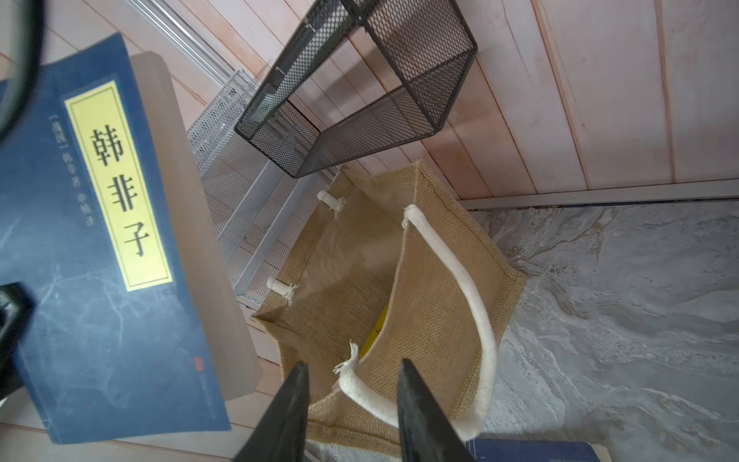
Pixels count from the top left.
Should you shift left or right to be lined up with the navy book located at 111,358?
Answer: From the hand's current position, the navy book located at 111,358 is to the left.
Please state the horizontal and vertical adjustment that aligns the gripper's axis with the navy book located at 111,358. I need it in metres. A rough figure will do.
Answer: The alignment correction needed for the navy book located at 111,358 in the end effector's frame is 0.13 metres left and 0.03 metres down.
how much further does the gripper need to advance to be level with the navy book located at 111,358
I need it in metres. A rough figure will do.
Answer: Along the gripper's pointing direction, the navy book located at 111,358 lies ahead of the fingertips by 0.03 metres.
